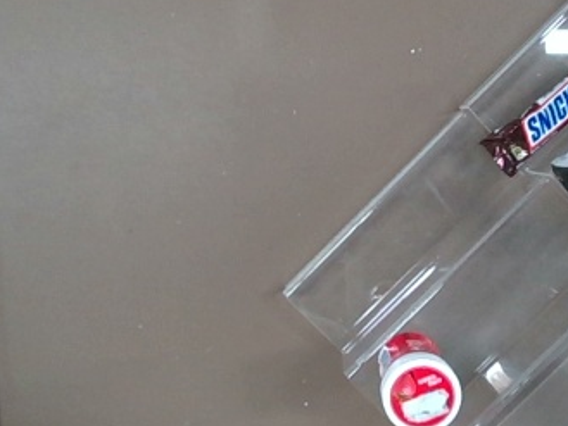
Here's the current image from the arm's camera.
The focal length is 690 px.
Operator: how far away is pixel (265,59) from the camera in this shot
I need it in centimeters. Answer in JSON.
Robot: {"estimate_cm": 60.2}
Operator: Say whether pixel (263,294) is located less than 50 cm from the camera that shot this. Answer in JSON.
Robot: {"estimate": false}
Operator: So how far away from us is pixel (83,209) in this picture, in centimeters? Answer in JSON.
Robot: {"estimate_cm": 62.1}
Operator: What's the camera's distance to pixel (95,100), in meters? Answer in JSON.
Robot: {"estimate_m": 0.613}
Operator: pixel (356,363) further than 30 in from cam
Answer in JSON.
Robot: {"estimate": false}
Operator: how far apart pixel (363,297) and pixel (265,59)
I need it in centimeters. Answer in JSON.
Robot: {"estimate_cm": 22.8}
